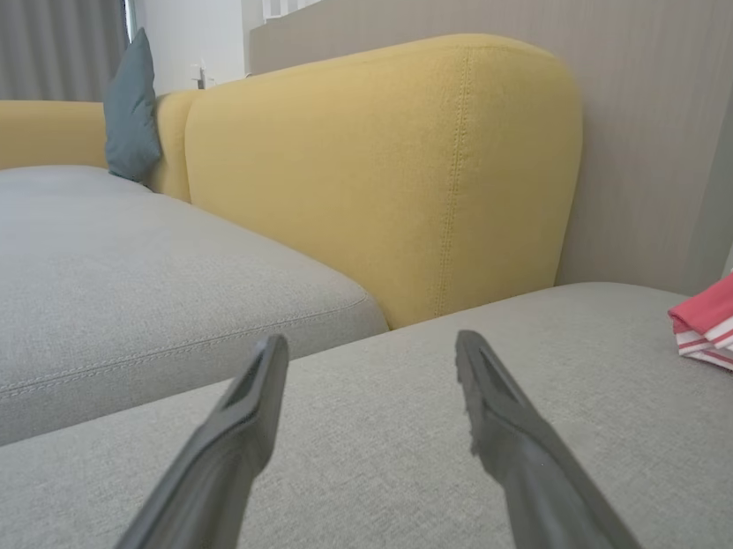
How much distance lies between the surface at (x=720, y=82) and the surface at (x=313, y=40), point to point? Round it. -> 1.04 m
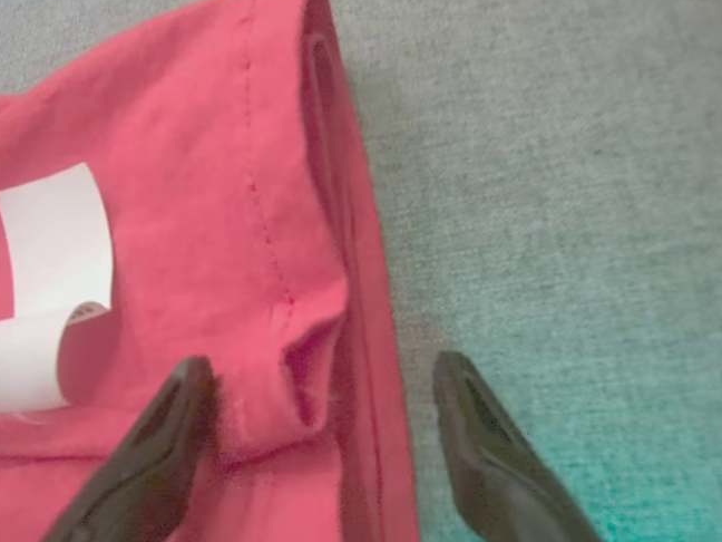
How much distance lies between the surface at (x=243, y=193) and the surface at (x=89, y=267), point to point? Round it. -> 0.04 m
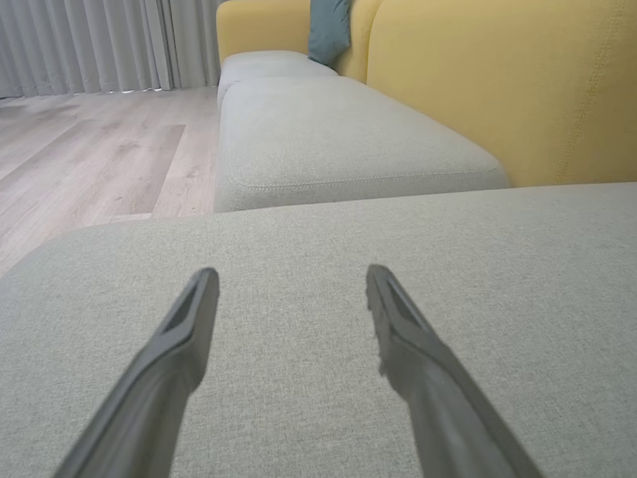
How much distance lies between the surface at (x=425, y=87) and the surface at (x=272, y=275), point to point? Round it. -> 0.97 m
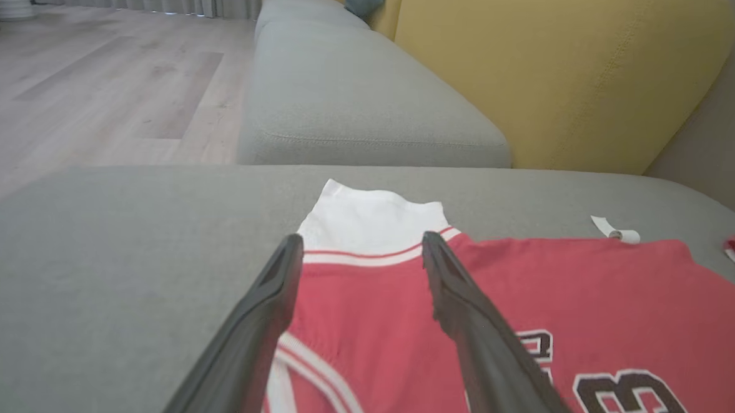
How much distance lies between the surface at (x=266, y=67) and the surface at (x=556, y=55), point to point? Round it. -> 0.65 m
